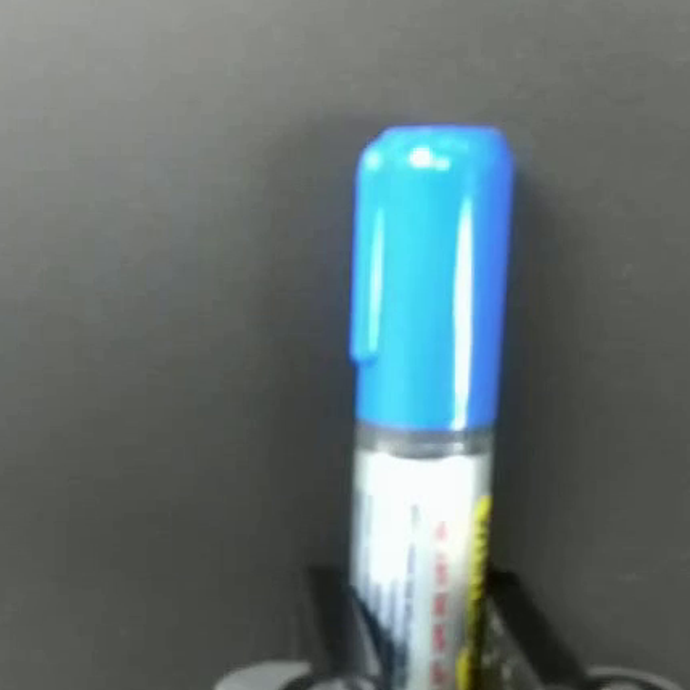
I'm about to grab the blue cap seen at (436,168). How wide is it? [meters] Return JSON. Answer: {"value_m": 0.018}
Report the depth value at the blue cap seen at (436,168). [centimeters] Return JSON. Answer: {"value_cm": 14.0}
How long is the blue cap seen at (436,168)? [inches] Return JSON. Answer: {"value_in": 1.4}
